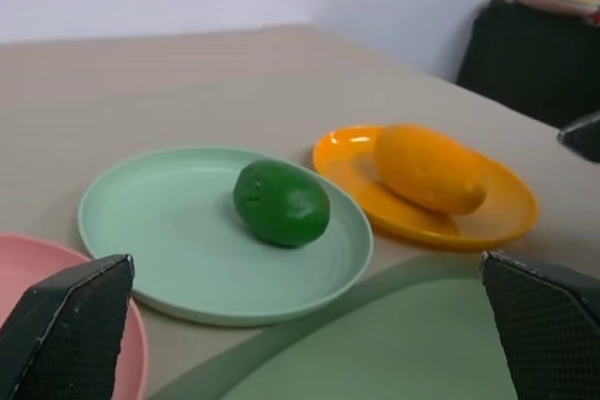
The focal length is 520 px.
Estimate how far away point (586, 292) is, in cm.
7.4
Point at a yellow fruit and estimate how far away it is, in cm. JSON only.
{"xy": [425, 166], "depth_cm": 38.4}
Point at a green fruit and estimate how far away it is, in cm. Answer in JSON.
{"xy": [281, 203], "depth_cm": 33.2}
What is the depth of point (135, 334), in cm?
24.0
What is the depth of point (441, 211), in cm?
39.3
